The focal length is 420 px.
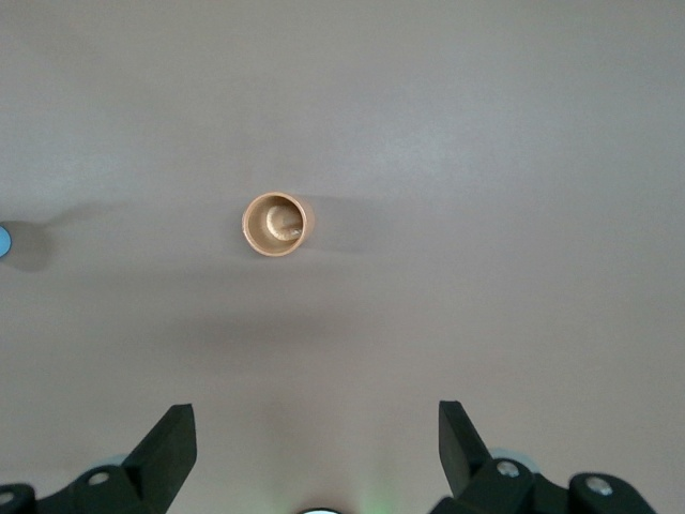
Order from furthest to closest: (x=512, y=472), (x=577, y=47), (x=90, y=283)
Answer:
(x=90, y=283) > (x=577, y=47) > (x=512, y=472)

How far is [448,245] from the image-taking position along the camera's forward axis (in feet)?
2.102

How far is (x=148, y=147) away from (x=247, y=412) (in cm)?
45.6

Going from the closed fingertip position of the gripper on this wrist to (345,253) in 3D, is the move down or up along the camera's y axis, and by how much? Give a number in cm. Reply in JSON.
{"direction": "up", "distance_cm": 6.8}

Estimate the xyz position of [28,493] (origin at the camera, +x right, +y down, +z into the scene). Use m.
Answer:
(-0.076, 0.056, 0.098)

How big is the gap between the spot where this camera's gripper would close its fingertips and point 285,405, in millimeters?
566

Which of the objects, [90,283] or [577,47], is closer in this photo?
[577,47]

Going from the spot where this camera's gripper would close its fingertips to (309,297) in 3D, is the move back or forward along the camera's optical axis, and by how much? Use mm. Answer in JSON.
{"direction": "forward", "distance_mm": 497}

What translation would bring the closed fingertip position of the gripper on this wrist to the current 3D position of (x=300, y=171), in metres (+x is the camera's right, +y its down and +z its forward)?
(-0.057, -0.192, 0.466)

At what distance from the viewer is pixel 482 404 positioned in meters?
0.679

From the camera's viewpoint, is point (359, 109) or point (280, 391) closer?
point (359, 109)

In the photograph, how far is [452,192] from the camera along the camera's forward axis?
628 millimetres

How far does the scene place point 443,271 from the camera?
0.647m

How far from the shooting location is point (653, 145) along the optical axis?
1.995 ft

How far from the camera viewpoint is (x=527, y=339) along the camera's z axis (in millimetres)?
660

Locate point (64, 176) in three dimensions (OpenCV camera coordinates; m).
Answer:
(-0.438, -0.129, 0.640)

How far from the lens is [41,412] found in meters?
0.705

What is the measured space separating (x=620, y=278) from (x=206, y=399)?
69.6cm

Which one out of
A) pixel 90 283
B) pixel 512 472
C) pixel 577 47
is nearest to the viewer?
pixel 512 472

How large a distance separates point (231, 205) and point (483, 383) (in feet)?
1.622

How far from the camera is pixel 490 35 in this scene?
59.1 centimetres

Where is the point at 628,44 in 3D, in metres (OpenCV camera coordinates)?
(0.406, -0.307, 0.588)

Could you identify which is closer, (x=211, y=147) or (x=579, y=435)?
(x=211, y=147)

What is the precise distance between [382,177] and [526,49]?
0.898 feet

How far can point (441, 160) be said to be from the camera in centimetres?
62.1

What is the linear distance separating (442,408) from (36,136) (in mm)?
744

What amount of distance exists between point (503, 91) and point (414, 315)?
0.361m
